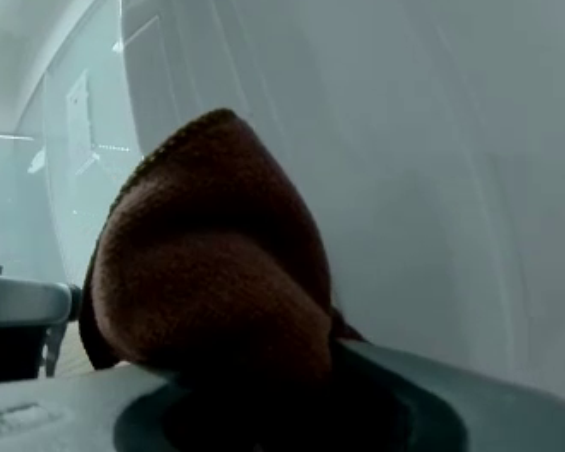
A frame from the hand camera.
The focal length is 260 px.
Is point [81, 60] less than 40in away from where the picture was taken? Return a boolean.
false
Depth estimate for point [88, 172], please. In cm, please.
133.2cm
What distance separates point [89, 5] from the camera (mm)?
1360mm
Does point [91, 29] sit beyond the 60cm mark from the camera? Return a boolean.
true
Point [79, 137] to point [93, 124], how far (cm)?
19.4cm
